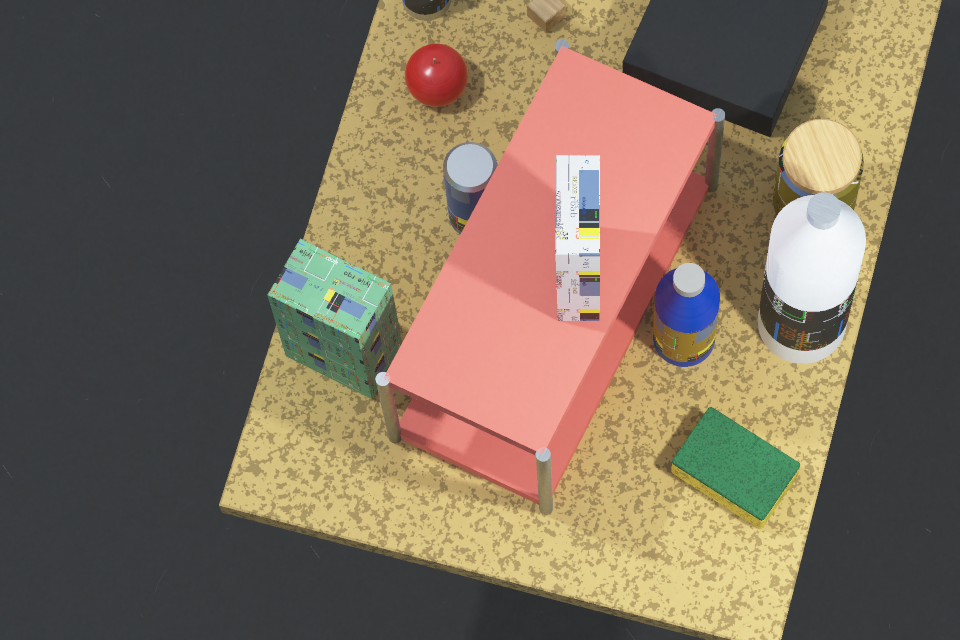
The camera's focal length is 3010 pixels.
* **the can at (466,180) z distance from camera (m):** 2.92
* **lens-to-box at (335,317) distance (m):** 2.83
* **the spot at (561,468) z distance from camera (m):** 2.94
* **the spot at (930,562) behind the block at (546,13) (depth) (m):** 0.52
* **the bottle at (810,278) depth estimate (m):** 2.77
